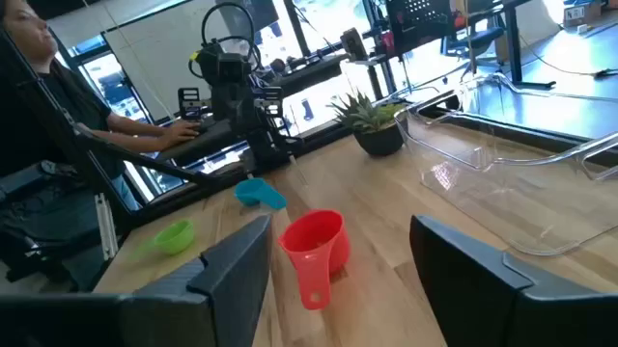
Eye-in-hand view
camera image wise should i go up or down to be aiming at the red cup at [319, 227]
Down
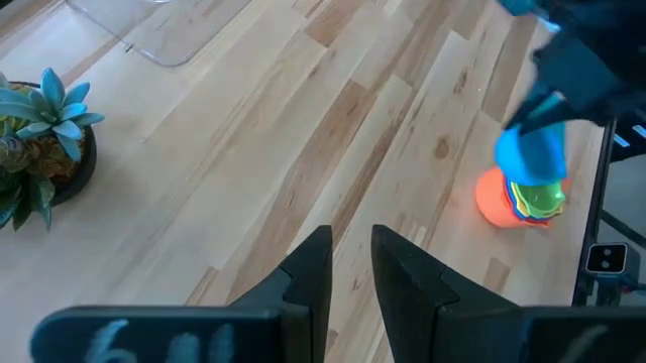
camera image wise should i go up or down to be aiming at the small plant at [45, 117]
Up
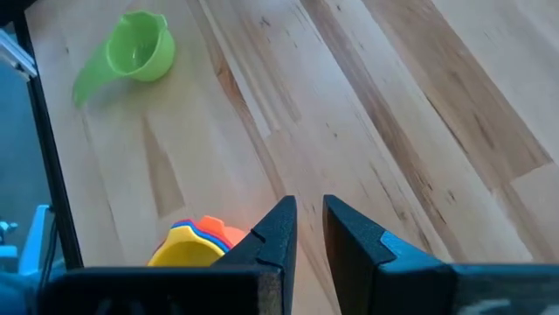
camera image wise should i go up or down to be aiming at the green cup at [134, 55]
Up
